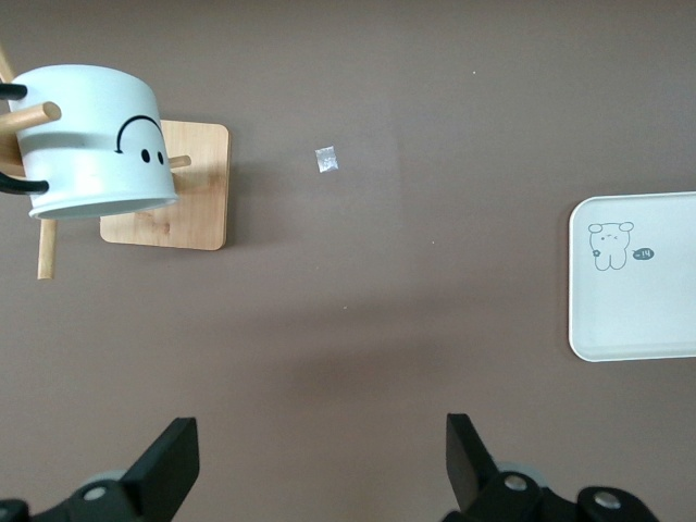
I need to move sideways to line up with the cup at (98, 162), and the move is 0.150 metres left.
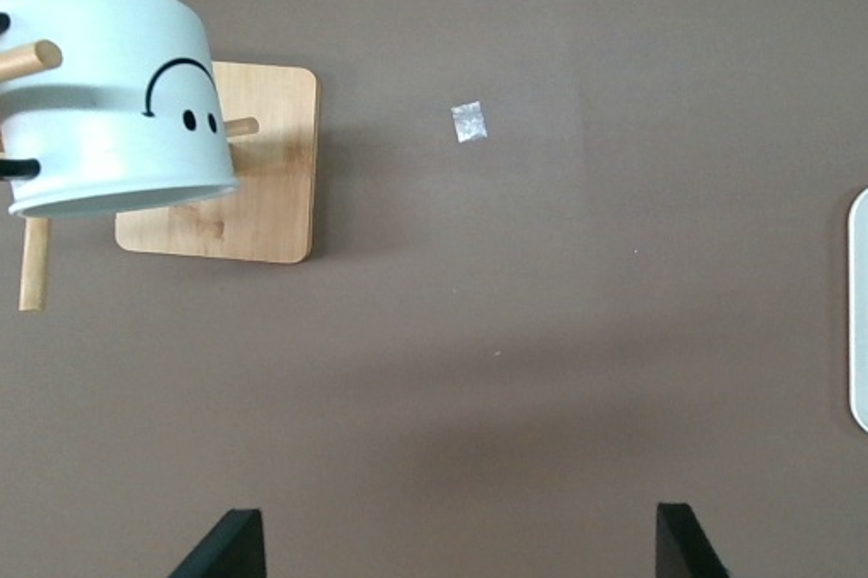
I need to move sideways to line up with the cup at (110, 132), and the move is 0.151 metres left.
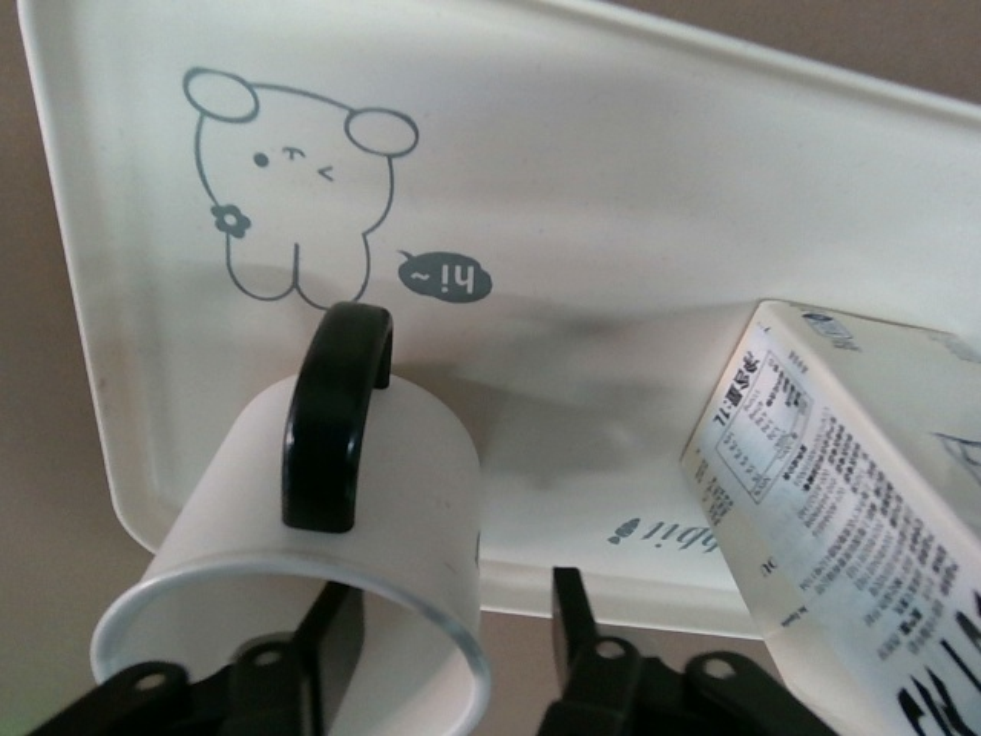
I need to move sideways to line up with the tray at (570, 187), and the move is 0.032 metres right.
